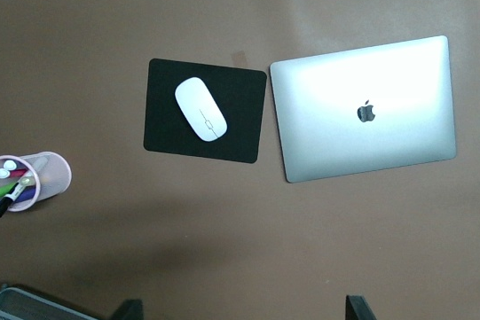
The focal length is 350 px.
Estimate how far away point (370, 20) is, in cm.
57.8
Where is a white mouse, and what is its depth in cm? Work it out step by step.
Position in the image: (195, 100)
Edges: (184, 81), (216, 139)
Size in pixels = sqrt((216 - 184)**2 + (139 - 81)**2) = 66 px
Physical size ~ 11.4 cm
Depth = focal length * physical size / size in pixels = 350 * 11.4 / 66 = 60.5 cm
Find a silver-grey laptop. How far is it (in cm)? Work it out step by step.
Position in the image: (363, 109)
Edges: (277, 123), (451, 96)
Size in pixels = sqrt((451 - 277)**2 + (123 - 96)**2) = 176 px
Physical size ~ 30.3 cm
Depth = focal length * physical size / size in pixels = 350 * 30.3 / 176 = 60.3 cm
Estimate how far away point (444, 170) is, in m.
0.614
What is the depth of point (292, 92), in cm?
59.4
